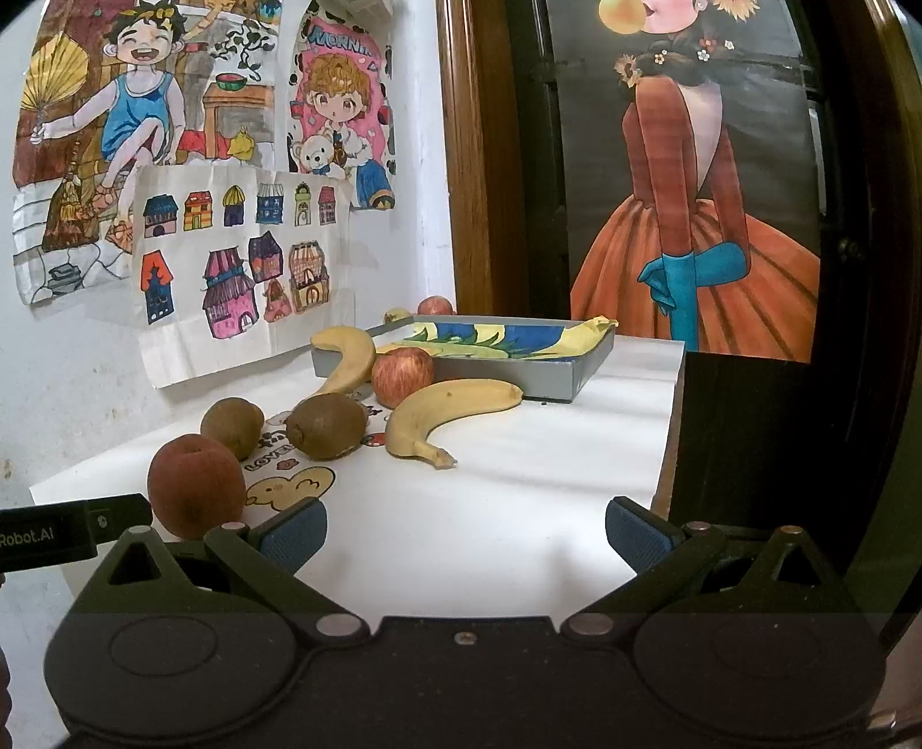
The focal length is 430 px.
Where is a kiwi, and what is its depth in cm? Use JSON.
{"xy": [324, 427], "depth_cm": 31.7}
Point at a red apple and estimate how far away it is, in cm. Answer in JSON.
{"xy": [404, 370], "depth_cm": 40.2}
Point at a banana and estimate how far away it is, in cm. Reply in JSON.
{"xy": [437, 404], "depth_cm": 37.2}
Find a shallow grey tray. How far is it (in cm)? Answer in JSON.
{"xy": [542, 381], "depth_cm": 40.6}
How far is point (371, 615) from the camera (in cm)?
18.1
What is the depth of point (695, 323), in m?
0.848
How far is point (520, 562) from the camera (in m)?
0.211
